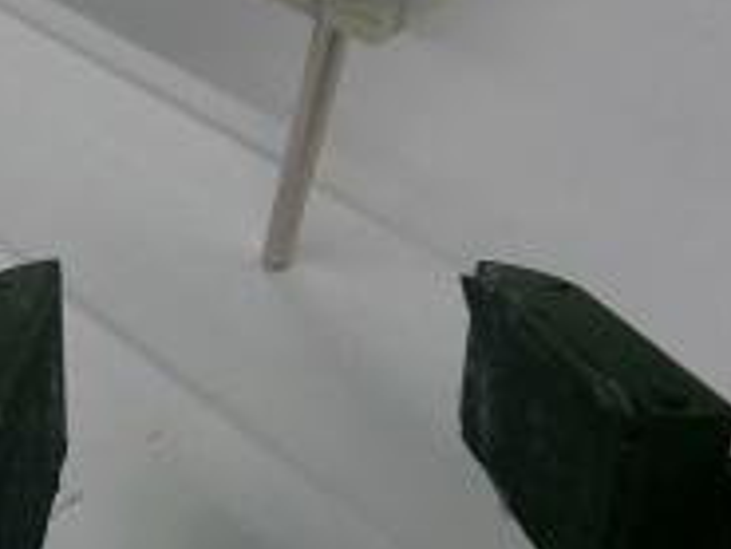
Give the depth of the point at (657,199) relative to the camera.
19.6 centimetres
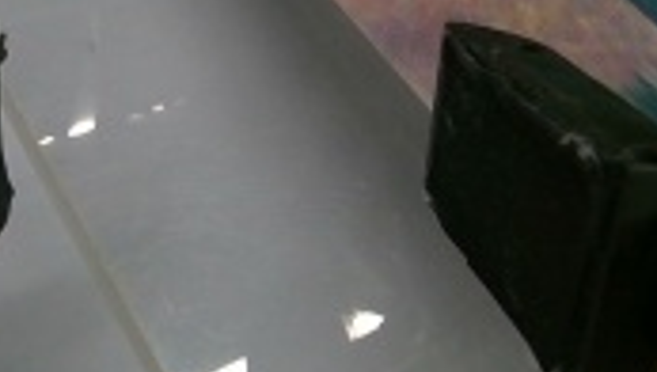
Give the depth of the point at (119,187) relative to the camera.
15.3 centimetres
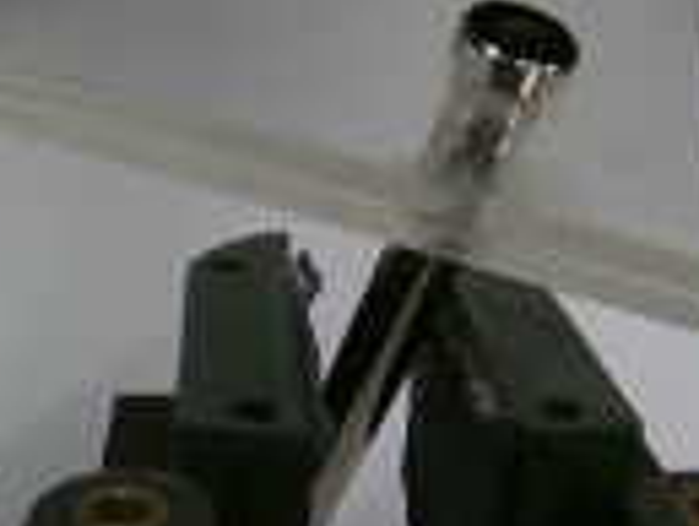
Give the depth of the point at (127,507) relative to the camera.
7.1 centimetres
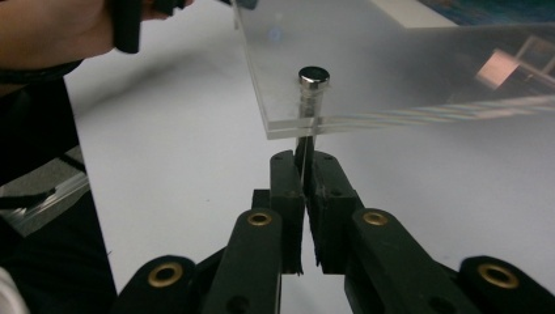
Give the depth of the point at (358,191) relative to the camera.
16.0 centimetres
